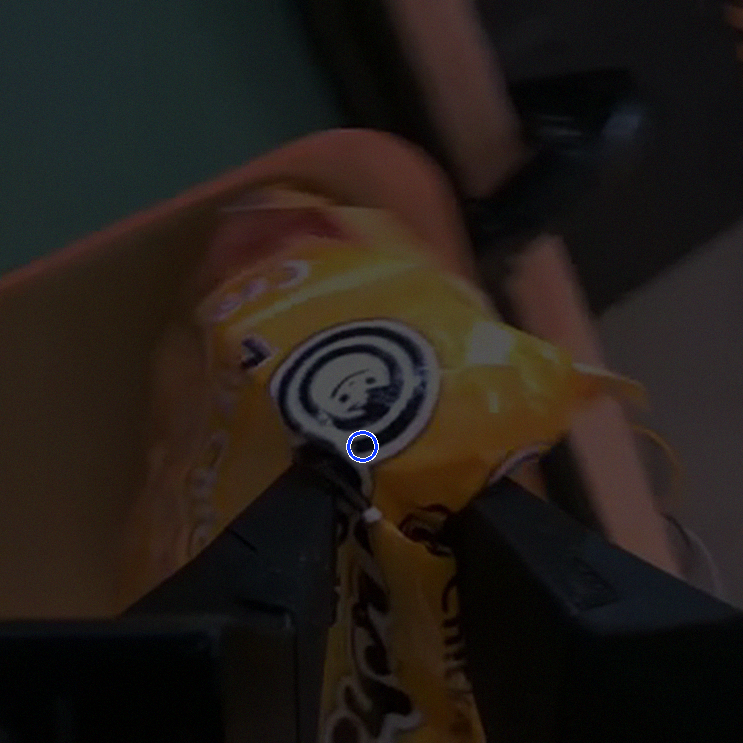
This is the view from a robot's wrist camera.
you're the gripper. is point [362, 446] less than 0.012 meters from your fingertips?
no
